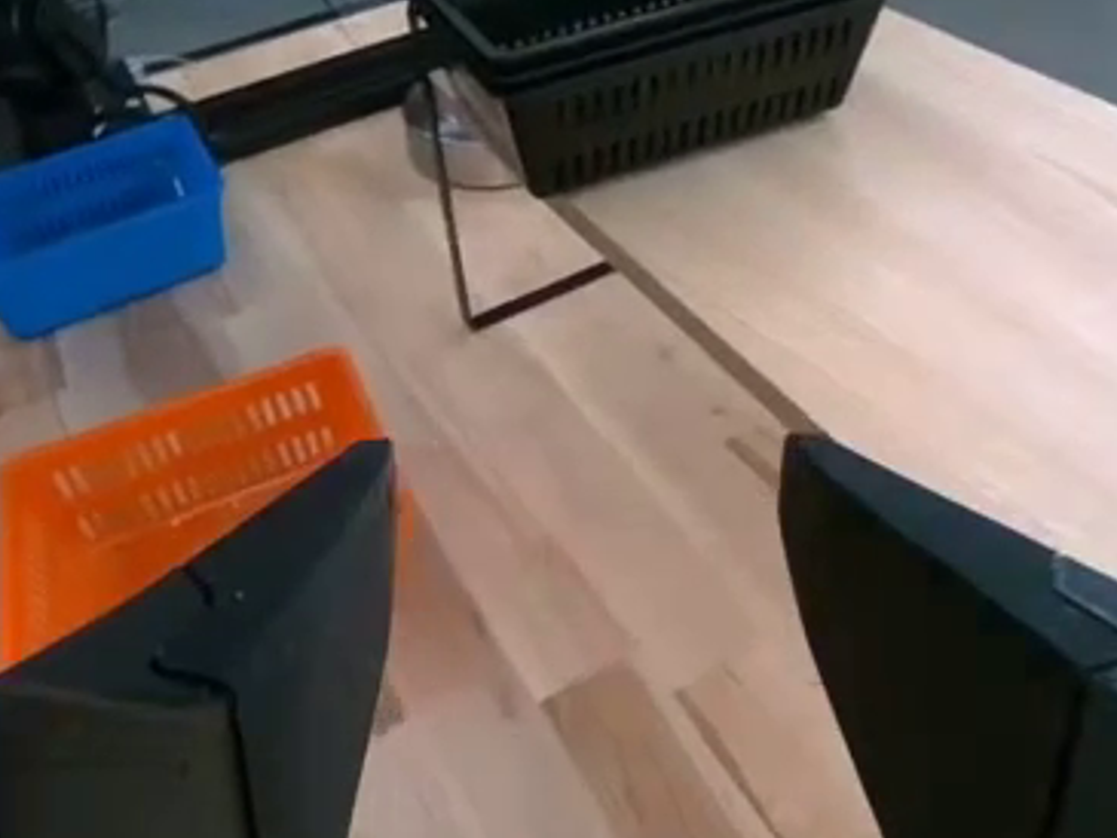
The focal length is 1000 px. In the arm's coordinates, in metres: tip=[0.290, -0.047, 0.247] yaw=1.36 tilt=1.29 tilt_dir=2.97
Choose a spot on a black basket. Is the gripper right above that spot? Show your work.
Black basket: at (671, 16)
Spot straight below the gripper: below the image
Offset right in the image ≈ 0.034 m
Offset up in the image ≈ 0.236 m
Image right, in the arm's axes = (cos(yaw), sin(yaw)) = (cos(1.36), sin(1.36)) = (0.209, 0.978)
Image up, in the arm's axes = (-sin(yaw), cos(yaw)) = (-0.978, 0.209)
Move = offset right · image right + offset up · image up = 0.034 · (0.209, 0.978) + 0.236 · (-0.978, 0.209) = (-0.224, 0.083) m
Target = tip + move = (0.290, -0.047) + (-0.224, 0.083) = (0.066, 0.036) m
Distance to move = √((-0.224)² + 0.083²) = 0.239 m
Lined up (within 0.02 m)? 0.239 ≥ 0.02, so no
